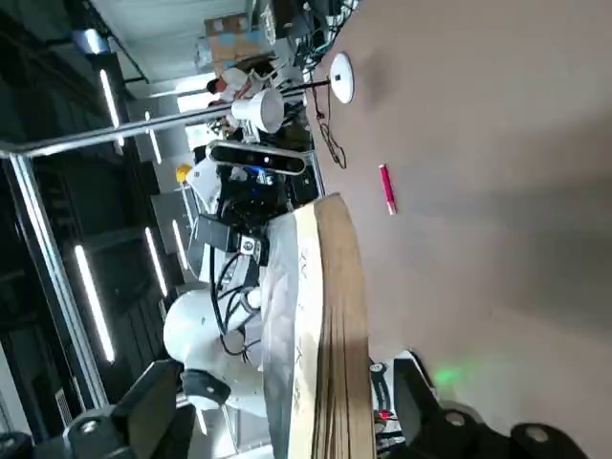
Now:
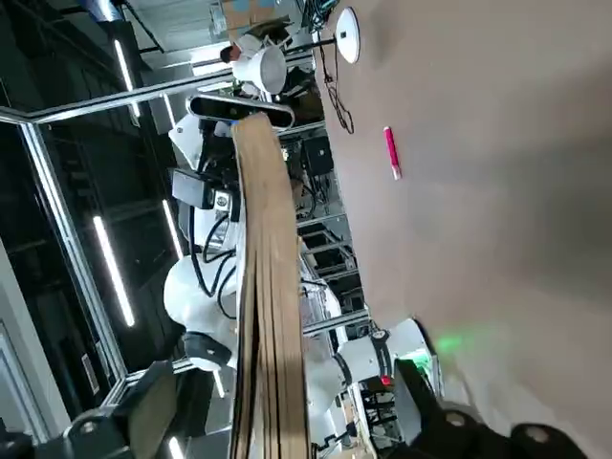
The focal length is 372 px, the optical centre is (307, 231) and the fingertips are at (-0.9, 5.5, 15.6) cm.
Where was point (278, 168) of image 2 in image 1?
[350, 238]
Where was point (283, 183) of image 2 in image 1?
[353, 249]
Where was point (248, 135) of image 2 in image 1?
[326, 210]
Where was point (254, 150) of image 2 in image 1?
[329, 222]
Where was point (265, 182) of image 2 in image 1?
[339, 249]
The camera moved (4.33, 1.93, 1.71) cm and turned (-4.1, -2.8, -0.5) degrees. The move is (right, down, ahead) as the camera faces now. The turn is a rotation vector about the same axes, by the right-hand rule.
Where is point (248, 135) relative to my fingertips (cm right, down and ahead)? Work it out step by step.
Match in image 1: (326, 210)
Lens distortion: small
With the camera's turn undone = (326, 210) rotated by (4.1, 2.8, 0.5) degrees = (345, 183)
Disparity in x = 345 - 248 = 97 px
Pixels from centre = 345 - 307 = 38 px
Depth = (focal length * move right - pixels from centre * move ahead) / disparity = (372 * 4.33 - 38 * 1.71) / 97 = (1610.76 - 64.98) / 97 = 1545.78 / 97 = 15.9 cm
Right of the camera = (x - centre x) * depth / focal length = (248 - 307) * 15.9 / 372 = -2.5 cm
Down from the camera = (y - centre y) * depth / focal length = (135 - 231) * 15.9 / 372 = -4.1 cm
Offset = (right, down, depth) - fingertips = (-2.5, -4.1, 15.9) - (-0.9, 5.5, 15.6) = (-1.6, -9.6, 0.3) cm
Between the fingers? no
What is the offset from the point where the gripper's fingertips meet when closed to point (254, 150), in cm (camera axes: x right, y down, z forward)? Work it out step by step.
Match in image 1: (329, 222)
Lens distortion: small
With the camera's turn undone = (329, 222) rotated by (4.1, 2.8, 0.5) degrees = (348, 195)
Disparity in x = 348 - 254 = 94 px
Pixels from centre = 348 - 307 = 41 px
Depth = (focal length * move right - pixels from centre * move ahead) / disparity = (372 * 4.33 - 41 * 1.71) / 94 = (1610.76 - 70.11) / 94 = 1540.65 / 94 = 16.4 cm
Right of the camera = (x - centre x) * depth / focal length = (254 - 307) * 16.4 / 372 = -2.3 cm
Down from the camera = (y - centre y) * depth / focal length = (150 - 231) * 16.4 / 372 = -3.6 cm
Offset = (right, down, depth) - fingertips = (-2.3, -3.6, 16.4) - (-0.9, 5.5, 15.6) = (-1.4, -9.1, 0.8) cm
Between the fingers? no
